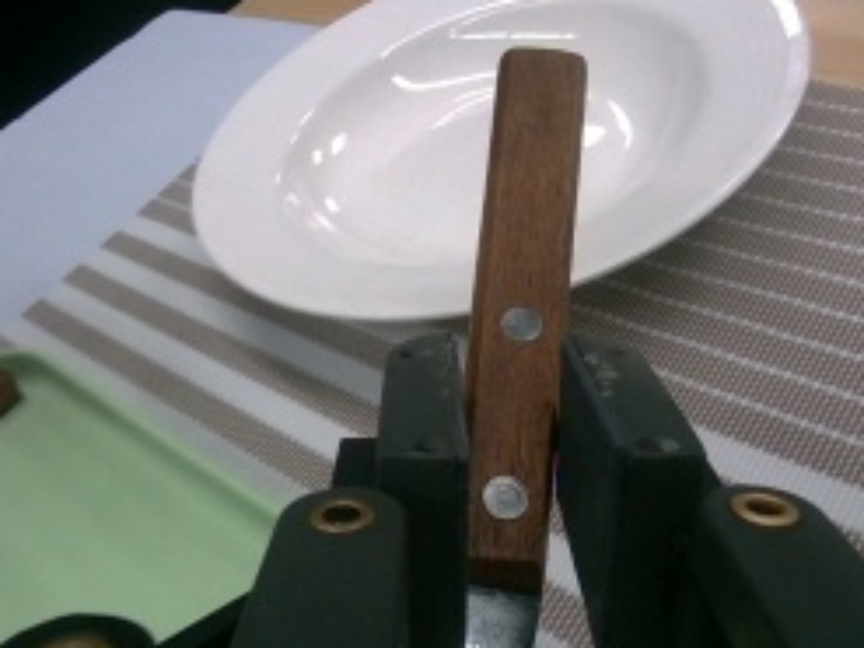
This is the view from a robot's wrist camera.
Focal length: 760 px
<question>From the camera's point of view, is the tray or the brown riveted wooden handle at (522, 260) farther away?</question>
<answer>tray</answer>
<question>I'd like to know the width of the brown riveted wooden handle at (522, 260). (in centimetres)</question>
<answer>1.2</answer>
